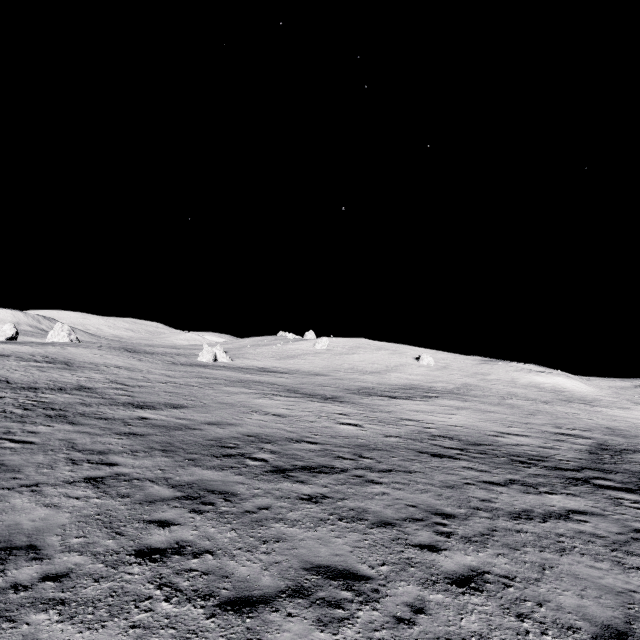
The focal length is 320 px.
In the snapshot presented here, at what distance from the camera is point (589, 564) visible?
701 centimetres

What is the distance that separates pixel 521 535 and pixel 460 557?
2.43 metres

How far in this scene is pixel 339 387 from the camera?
3897 centimetres

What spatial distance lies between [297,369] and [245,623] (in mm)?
52039

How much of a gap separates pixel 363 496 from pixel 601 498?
8.94 meters

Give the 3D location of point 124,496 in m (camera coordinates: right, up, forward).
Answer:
(-4.80, -4.34, 7.86)

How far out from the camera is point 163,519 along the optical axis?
7.02 metres

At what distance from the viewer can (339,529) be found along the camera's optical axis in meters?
7.38

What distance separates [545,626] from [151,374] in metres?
35.3

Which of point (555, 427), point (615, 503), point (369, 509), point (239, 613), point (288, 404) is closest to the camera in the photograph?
point (239, 613)

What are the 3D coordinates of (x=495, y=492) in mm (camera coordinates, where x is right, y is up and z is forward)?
(5909, -5808, 10773)

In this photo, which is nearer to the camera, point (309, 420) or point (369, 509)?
point (369, 509)

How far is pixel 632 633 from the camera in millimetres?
5148

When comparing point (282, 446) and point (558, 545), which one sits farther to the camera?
point (282, 446)

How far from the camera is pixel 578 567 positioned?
6852 millimetres

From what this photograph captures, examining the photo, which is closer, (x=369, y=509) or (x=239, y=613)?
(x=239, y=613)

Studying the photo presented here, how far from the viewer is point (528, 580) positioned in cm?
623

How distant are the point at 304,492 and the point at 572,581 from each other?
6152 millimetres

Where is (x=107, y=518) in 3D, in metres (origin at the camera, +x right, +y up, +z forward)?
(-4.54, -4.24, 6.84)

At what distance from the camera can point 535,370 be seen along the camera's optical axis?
6525cm

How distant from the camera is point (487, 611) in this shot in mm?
5297

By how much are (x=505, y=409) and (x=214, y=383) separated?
3063 centimetres

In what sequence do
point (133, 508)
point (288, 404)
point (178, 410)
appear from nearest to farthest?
point (133, 508)
point (178, 410)
point (288, 404)
